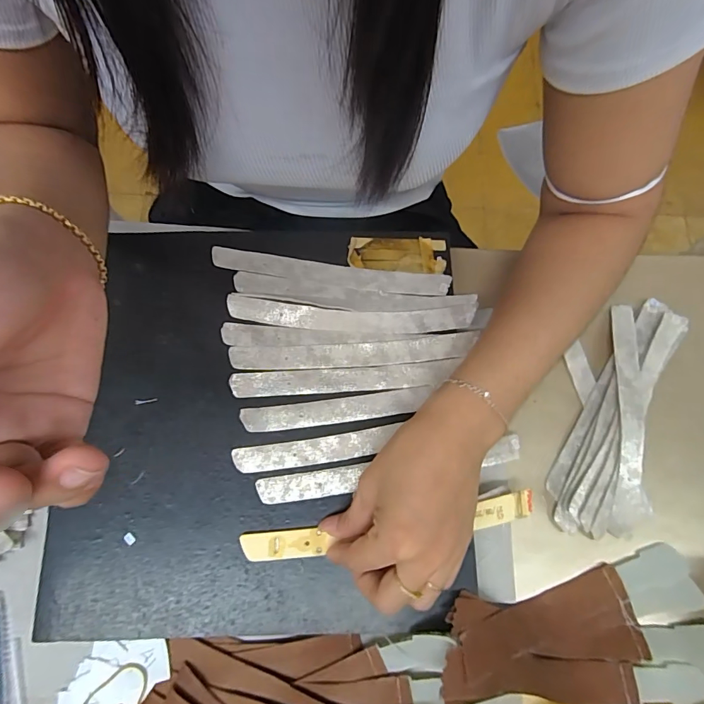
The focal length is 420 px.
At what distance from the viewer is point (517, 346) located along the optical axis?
0.27m

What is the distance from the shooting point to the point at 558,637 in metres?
0.30

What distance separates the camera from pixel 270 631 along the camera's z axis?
28.5cm

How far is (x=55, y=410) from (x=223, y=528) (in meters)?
0.17

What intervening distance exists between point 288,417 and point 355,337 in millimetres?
82

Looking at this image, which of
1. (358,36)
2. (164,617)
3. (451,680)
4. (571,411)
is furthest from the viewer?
(571,411)

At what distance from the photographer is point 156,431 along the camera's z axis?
0.32 meters

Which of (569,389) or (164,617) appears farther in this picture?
(569,389)

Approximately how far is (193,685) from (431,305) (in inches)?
12.45

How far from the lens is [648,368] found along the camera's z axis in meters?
0.35

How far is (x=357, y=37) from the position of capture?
193 millimetres

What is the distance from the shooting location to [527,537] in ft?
1.06

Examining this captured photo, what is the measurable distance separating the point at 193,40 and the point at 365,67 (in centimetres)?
8.2

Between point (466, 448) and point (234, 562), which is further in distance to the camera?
point (234, 562)

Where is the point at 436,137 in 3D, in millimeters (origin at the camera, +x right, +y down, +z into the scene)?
(50, -127, 252)

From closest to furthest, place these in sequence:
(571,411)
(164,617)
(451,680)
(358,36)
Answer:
(358,36) → (451,680) → (164,617) → (571,411)

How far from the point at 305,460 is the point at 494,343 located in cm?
15.8

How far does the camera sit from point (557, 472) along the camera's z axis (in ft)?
1.11

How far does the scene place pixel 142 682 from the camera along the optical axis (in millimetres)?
284

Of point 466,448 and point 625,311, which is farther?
point 625,311

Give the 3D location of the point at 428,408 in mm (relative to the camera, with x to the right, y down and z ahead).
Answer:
(47, 35, 263)

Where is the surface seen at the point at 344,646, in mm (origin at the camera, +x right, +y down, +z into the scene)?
(-5, 200, 289)

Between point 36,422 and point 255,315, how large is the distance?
0.623 ft
